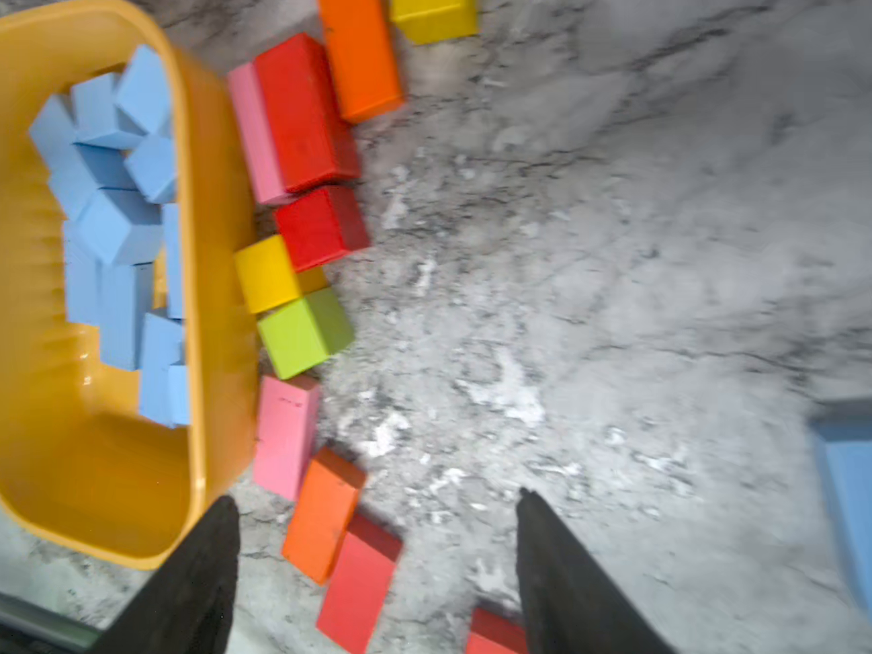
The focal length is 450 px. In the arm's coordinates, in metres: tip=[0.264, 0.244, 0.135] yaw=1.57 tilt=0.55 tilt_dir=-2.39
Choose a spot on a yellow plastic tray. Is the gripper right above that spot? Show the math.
Yellow plastic tray: at (111, 483)
Where the gripper would land: (485, 366)
Offset right in the picture ≈ -0.224 m
Offset up in the picture ≈ -0.089 m
Picture right, in the arm's axes = (cos(yaw), sin(yaw)) = (cos(1.57), sin(1.57)) = (0.001, 1.000)
Picture up, in the arm's axes = (-sin(yaw), cos(yaw)) = (-1.000, 0.001)
Move = offset right · picture right + offset up · picture up = -0.224 · (0.001, 1.000) + (-0.089) · (-1.000, 0.001) = (0.089, -0.224) m
New position = tip + move = (0.264, 0.244) + (0.089, -0.224) = (0.353, 0.020) m
Distance to move = √(0.089² + (-0.224)²) = 0.241 m
Lined up (within 0.02 m)? 0.241 ≥ 0.02, so no
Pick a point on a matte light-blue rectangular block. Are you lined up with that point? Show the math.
Matte light-blue rectangular block: at (142, 97)
Where the gripper would land: (485, 366)
Offset right in the picture ≈ -0.156 m
Offset up in the picture ≈ 0.117 m
Picture right, in the arm's axes = (cos(yaw), sin(yaw)) = (cos(1.57), sin(1.57)) = (0.001, 1.000)
Picture up, in the arm's axes = (-sin(yaw), cos(yaw)) = (-1.000, 0.001)
Move = offset right · picture right + offset up · picture up = -0.156 · (0.001, 1.000) + 0.117 · (-1.000, 0.001) = (-0.117, -0.156) m
New position = tip + move = (0.264, 0.244) + (-0.117, -0.156) = (0.147, 0.088) m
Distance to move = √((-0.117)² + (-0.156)²) = 0.195 m
Lined up (within 0.02 m)? 0.195 ≥ 0.02, so no
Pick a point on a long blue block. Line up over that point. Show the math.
Long blue block: at (124, 281)
Where the gripper would land: (485, 366)
Offset right in the picture ≈ -0.213 m
Offset up in the picture ≈ 0.029 m
Picture right, in the arm's axes = (cos(yaw), sin(yaw)) = (cos(1.57), sin(1.57)) = (0.001, 1.000)
Picture up, in the arm's axes = (-sin(yaw), cos(yaw)) = (-1.000, 0.001)
Move = offset right · picture right + offset up · picture up = -0.213 · (0.001, 1.000) + 0.029 · (-1.000, 0.001) = (-0.029, -0.213) m
New position = tip + move = (0.264, 0.244) + (-0.029, -0.213) = (0.235, 0.031) m
Distance to move = √((-0.029)² + (-0.213)²) = 0.215 m
Lined up to begin with (within 0.02 m)? 0.215 ≥ 0.02, so no
